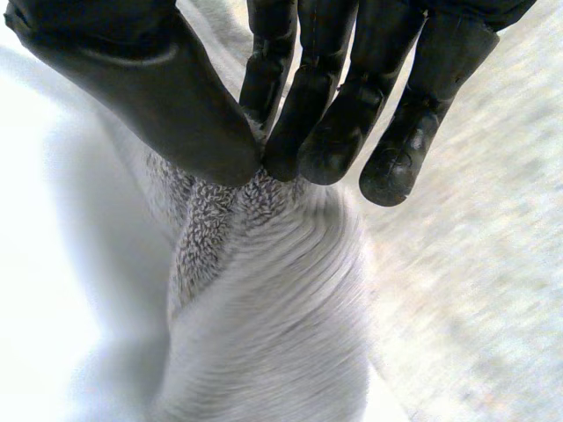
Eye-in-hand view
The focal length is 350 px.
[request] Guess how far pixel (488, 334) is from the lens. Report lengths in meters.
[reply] 0.511 m.
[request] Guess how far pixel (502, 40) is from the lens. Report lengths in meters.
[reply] 0.553 m.
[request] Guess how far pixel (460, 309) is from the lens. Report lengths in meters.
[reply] 0.533 m.
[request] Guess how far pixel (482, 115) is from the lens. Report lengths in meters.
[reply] 0.553 m.
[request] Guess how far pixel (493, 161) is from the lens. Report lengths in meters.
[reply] 0.537 m.
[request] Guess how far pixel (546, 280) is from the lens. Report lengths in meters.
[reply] 0.488 m.
